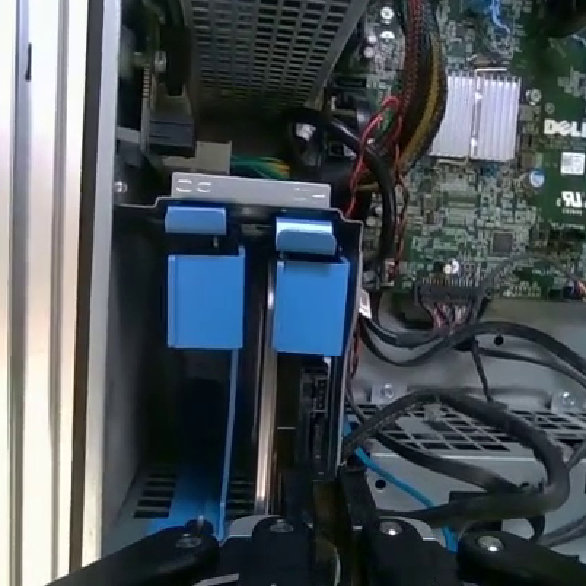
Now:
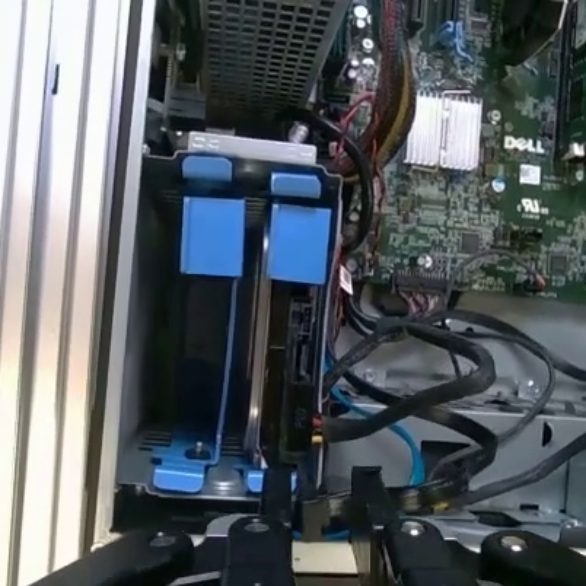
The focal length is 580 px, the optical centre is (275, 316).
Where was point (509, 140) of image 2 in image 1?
[550, 124]
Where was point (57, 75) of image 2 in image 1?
[30, 57]
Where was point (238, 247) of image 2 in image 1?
[237, 312]
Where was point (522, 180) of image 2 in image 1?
[564, 170]
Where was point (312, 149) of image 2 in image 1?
[326, 188]
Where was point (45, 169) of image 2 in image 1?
[22, 170]
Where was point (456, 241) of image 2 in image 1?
[487, 242]
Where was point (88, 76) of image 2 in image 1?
[64, 59]
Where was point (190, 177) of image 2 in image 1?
[174, 231]
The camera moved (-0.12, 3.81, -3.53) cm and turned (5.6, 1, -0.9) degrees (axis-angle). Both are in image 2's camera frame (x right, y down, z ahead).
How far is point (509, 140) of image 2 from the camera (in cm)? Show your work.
Match in image 1: (550, 124)
Lens distortion: small
Without the rotation = (550, 124) rotated by (-5.6, -1, 0.9) degrees = (533, 190)
Disparity in y = 190 - 140 = 50 px
Pixels from centre = 190 - 316 = -126 px
Depth = (focal length * move down - pixels from centre * move ahead) / disparity = (580 * 3.81 - (-126) * (-3.53)) / 50 = (2209.8 - 444.78) / 50 = 1765.02 / 50 = 35.3 cm
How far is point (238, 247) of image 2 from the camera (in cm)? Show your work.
Match in image 1: (237, 312)
Lens distortion: small
Without the rotation = (237, 312) rotated by (-5.6, -1, 0.9) degrees = (226, 368)
Disparity in y = 368 - 247 = 121 px
Pixels from centre = 368 - 316 = 52 px
Depth = (focal length * move down - pixels from centre * move ahead) / disparity = (580 * 3.81 - 52 * (-3.53)) / 121 = (2209.8 - (-183.56)) / 121 = 2393.36 / 121 = 19.8 cm
